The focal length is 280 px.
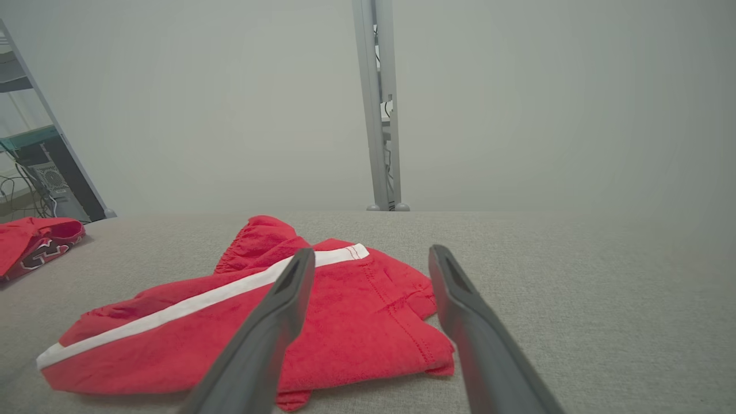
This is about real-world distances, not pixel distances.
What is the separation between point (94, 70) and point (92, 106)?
0.370ft

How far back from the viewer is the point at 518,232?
352 millimetres

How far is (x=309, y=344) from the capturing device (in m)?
0.190

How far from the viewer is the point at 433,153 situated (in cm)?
66.3

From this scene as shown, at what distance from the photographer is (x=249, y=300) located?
209 millimetres

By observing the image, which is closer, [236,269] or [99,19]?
[236,269]

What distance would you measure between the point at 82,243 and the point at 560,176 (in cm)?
90.7

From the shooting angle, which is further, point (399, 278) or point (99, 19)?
point (99, 19)

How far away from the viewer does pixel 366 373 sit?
7.00 inches

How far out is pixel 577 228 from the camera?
351 mm

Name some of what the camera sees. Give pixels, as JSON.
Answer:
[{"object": "computer tower", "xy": [60, 184]}]

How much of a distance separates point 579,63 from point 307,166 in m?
0.612

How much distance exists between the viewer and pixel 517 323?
0.225m

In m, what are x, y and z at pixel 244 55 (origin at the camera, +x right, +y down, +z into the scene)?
(-0.277, -0.344, 0.636)

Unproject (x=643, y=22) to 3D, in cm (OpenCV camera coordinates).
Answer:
(46.8, -31.6, 45.5)

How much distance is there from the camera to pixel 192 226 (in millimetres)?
461

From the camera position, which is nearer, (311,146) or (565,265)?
(565,265)

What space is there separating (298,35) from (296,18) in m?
0.033
